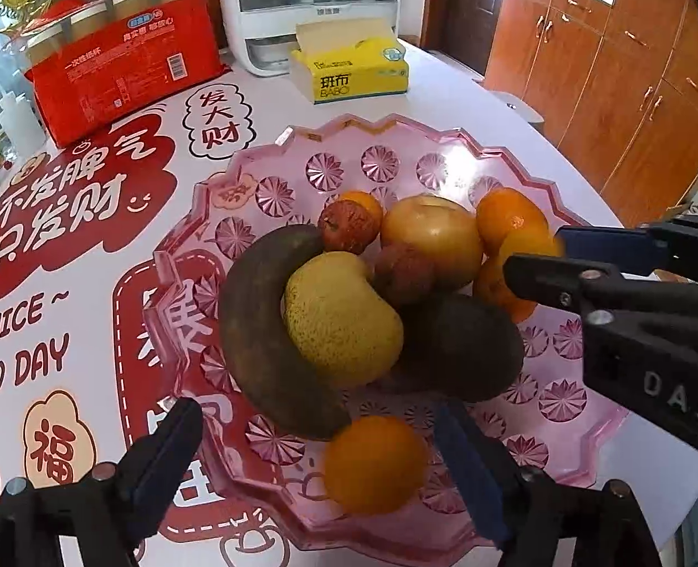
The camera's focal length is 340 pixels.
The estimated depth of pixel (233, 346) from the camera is 14.2 centimeters.
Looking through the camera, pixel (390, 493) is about 10.4 centimeters away.
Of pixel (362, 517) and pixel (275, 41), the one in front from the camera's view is pixel (362, 517).
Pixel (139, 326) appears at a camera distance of 21.0 centimeters.
